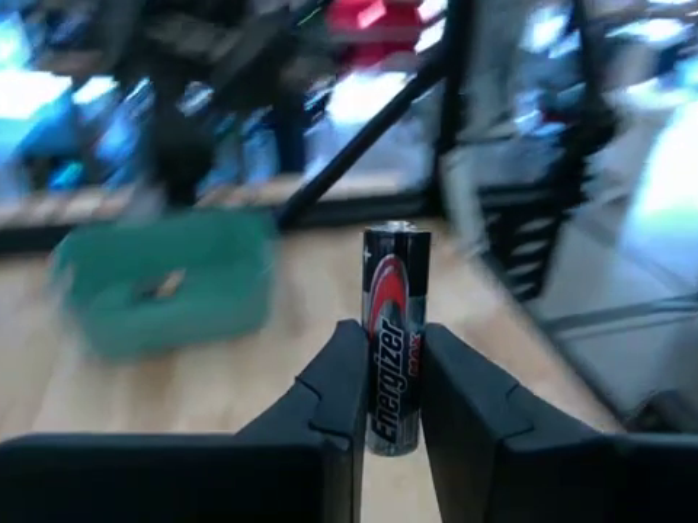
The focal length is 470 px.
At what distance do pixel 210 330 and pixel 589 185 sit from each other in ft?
2.049

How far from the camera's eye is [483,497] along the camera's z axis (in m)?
0.064

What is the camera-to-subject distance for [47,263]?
0.581 metres

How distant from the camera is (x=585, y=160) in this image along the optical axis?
2.376 feet

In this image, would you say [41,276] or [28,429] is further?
[41,276]

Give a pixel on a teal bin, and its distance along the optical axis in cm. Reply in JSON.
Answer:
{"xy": [163, 279], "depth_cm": 54.6}

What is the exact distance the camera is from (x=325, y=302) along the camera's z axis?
0.535m

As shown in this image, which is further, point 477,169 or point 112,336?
point 477,169

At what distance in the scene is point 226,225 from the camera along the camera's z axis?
1.815 ft

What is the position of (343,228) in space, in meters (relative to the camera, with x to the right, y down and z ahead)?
(-0.007, -0.047, 0.684)

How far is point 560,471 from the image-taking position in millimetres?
45

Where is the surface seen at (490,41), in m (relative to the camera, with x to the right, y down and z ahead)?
(0.184, -0.286, 0.609)

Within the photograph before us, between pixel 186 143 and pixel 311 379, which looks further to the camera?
pixel 186 143

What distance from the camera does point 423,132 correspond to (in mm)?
651

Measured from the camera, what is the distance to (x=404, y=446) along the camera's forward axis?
3.91 inches

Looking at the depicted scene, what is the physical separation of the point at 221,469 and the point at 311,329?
0.464 metres

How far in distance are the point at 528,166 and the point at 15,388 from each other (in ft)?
2.330

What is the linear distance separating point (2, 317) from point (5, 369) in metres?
0.087
